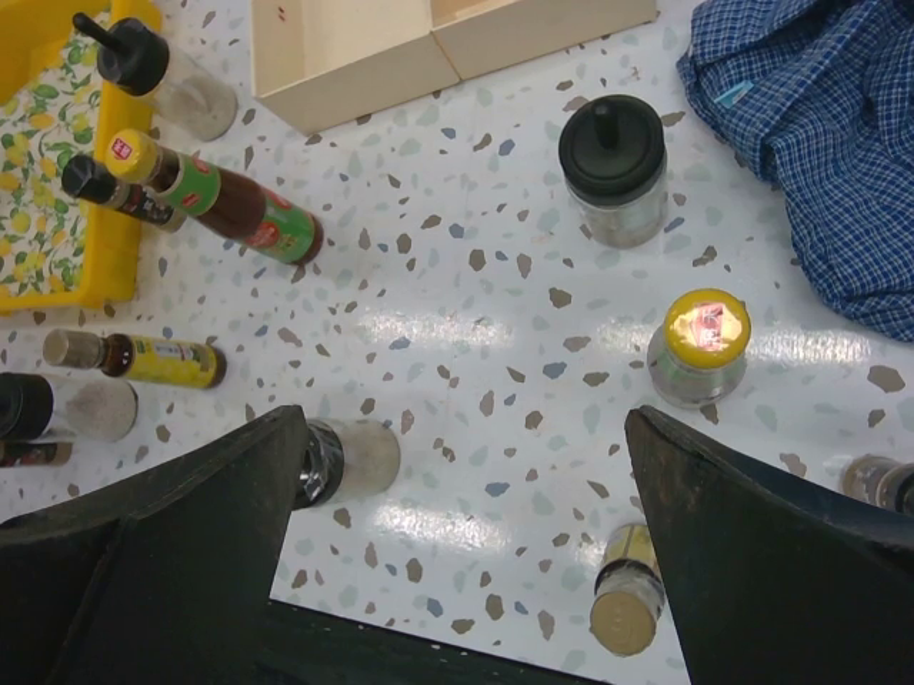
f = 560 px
camera-to-yellow cap seen at (706, 327) distance = 9 inches
physical length of the slim yellow-labelled bottle seen at (134, 357) = 6 inches
direct distance the yellow cap seen at (706, 327)–the slim yellow-labelled bottle seen at (134, 357) = 17 inches
depth to the slim yellow-labelled bottle seen at (134, 357) = 18 inches
